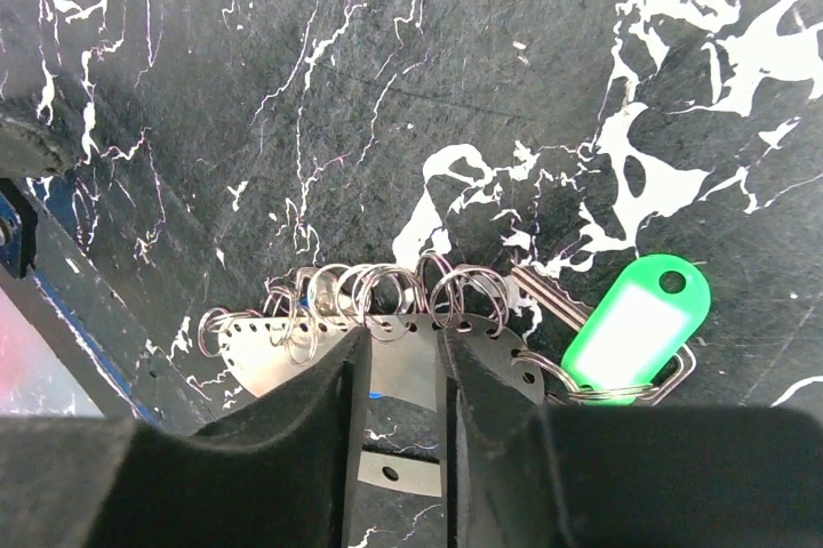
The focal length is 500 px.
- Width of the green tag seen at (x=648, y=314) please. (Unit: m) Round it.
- 0.02 meters
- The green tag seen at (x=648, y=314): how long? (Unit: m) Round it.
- 0.04 meters
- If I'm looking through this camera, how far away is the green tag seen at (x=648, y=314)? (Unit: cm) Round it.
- 12 centimeters
